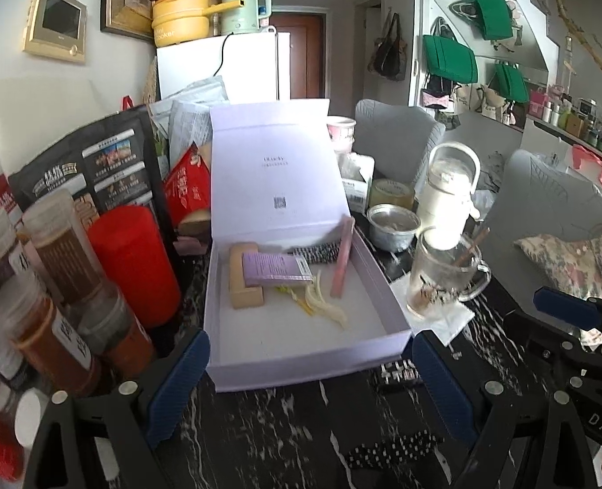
the spot at pixel x=100, y=176 camera depth - 29.7cm
measured distance the spot at pixel x=185, y=252 to the spot at pixel x=212, y=229 - 8.9cm
further back: the spot at pixel x=486, y=221 or the spot at pixel x=185, y=252 - The spot at pixel x=486, y=221
camera-to-spot at pixel x=408, y=98 distance - 169.2cm
the spot at pixel x=439, y=210 depth estimate - 41.4cm
distance from camera to the spot at pixel x=212, y=229 - 40.6cm
est. distance the spot at pixel x=100, y=176 to the spot at pixel x=439, y=210 - 52.8cm
